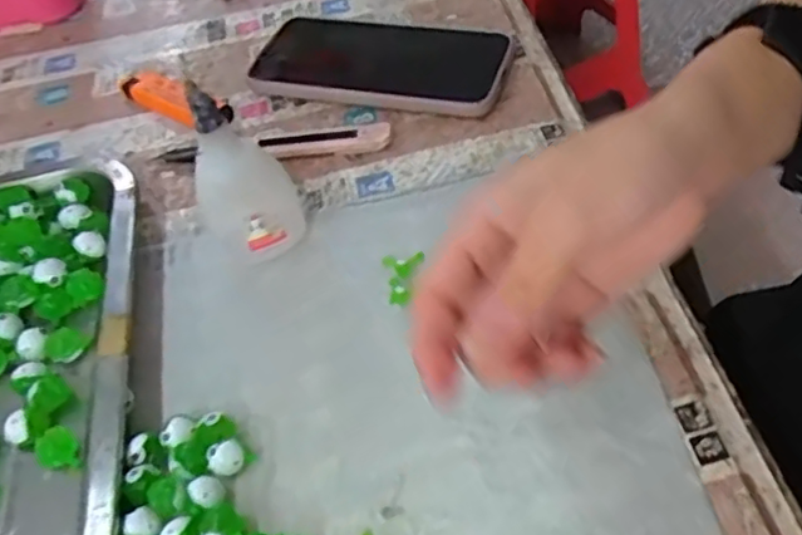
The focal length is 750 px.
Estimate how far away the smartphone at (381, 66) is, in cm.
47.7
